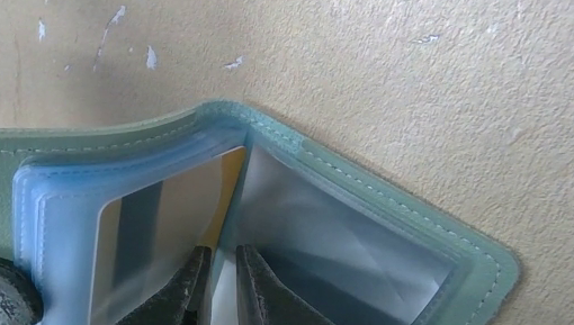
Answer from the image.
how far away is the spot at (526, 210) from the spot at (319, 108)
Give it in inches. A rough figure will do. About 2 inches.
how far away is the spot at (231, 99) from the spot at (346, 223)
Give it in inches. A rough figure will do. About 2 inches.
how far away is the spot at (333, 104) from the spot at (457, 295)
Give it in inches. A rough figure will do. About 2 inches.
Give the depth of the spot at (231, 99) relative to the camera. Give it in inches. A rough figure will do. About 6 inches.
